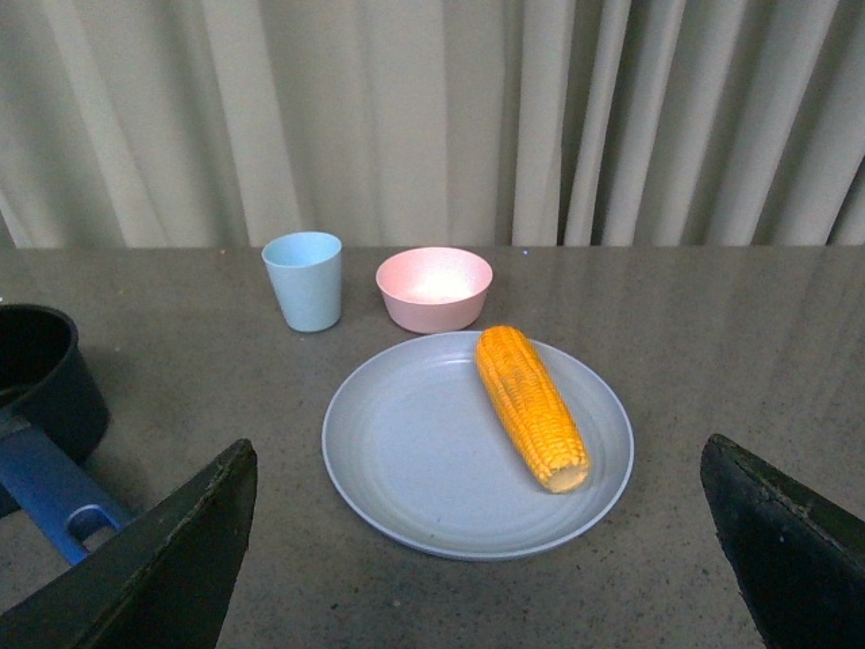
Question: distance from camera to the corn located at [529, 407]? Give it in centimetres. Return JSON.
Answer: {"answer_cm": 38.4}

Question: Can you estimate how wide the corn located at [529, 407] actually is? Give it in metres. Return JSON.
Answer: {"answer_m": 0.049}

